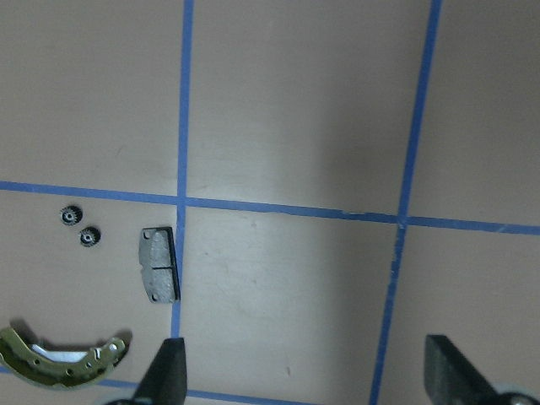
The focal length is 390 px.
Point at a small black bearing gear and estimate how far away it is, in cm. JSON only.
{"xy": [70, 214], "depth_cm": 43.5}
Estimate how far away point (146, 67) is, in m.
0.40
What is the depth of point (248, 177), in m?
0.42
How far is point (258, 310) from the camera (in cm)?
44.7
